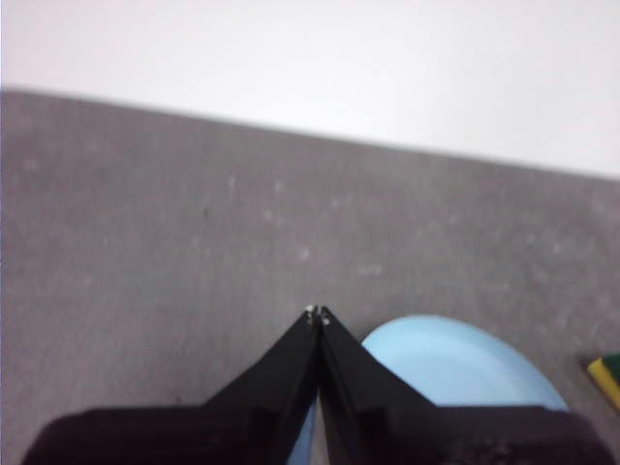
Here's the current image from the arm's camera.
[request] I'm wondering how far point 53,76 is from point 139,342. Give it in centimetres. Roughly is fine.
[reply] approximately 51 centimetres
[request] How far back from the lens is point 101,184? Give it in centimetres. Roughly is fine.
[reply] approximately 53 centimetres
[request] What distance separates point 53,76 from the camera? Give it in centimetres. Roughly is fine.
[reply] approximately 67 centimetres
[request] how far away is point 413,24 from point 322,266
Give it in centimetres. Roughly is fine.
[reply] approximately 43 centimetres
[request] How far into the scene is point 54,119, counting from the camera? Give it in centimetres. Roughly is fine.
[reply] approximately 62 centimetres
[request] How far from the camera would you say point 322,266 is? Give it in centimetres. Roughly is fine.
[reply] approximately 50 centimetres
